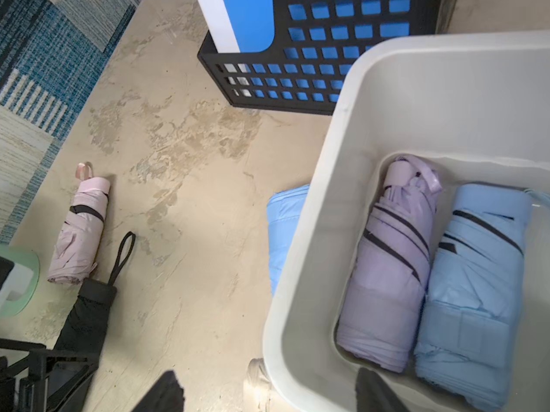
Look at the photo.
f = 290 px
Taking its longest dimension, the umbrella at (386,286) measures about 0.162 metres.
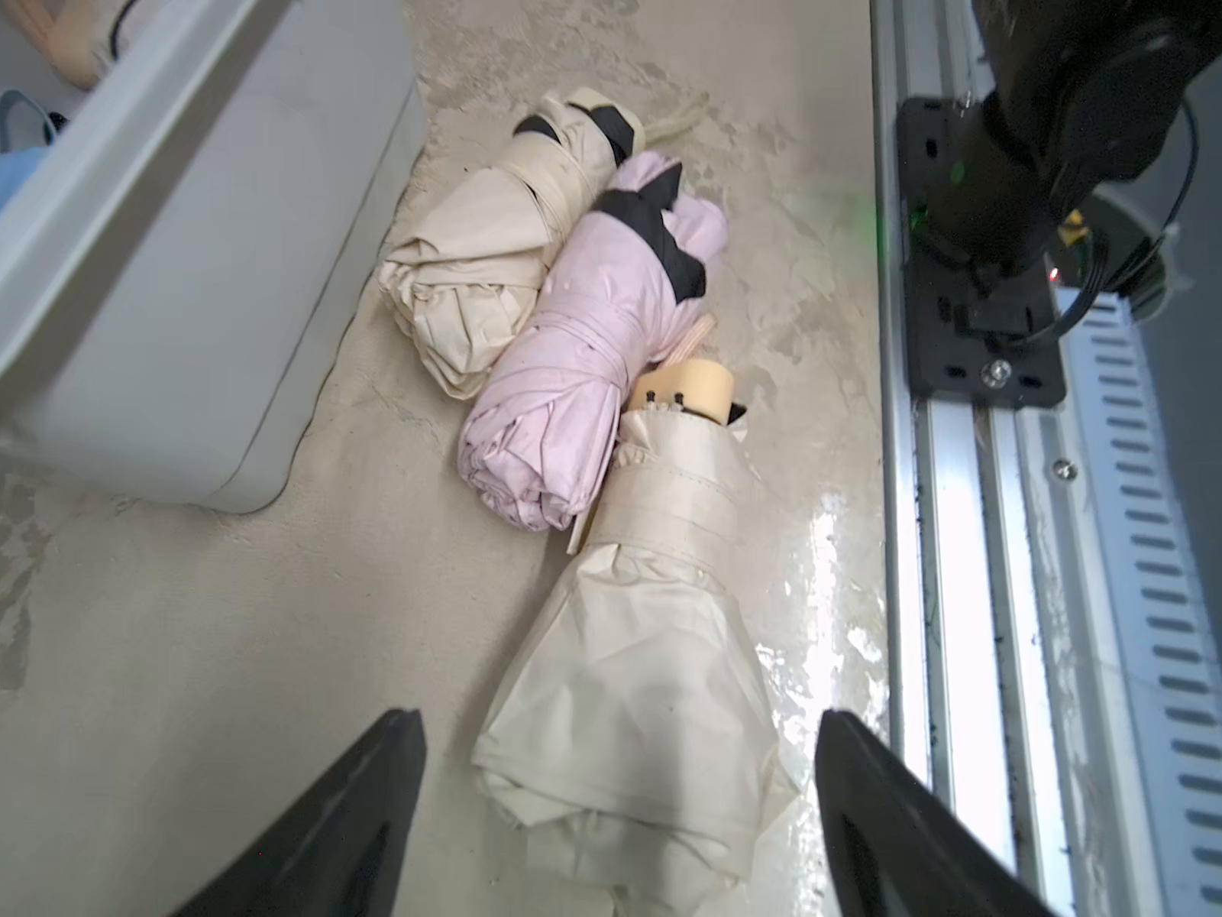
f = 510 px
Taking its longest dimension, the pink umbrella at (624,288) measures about 0.160 metres.
